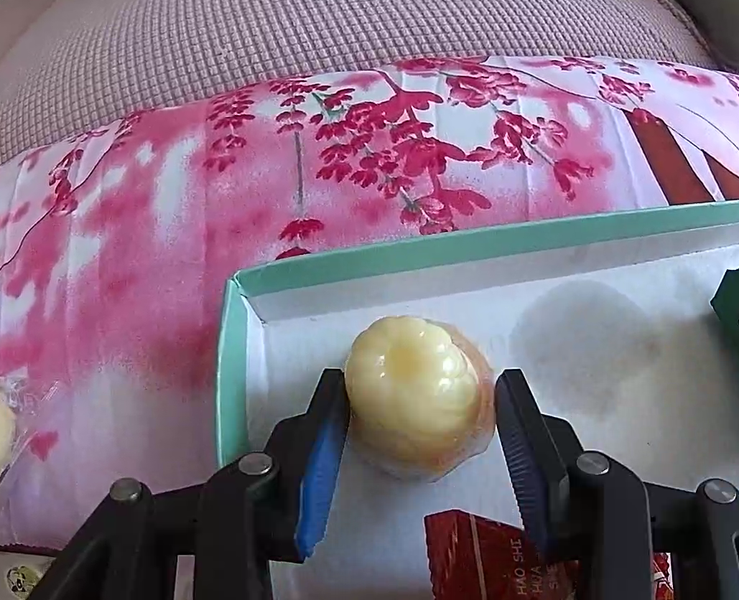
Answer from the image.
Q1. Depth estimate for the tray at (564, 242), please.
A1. 13.6 cm

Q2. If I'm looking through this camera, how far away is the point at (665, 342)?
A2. 13.6 cm

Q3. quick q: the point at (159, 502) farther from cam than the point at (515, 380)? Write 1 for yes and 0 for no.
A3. 0

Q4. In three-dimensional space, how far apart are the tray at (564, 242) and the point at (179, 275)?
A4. 13.9 cm

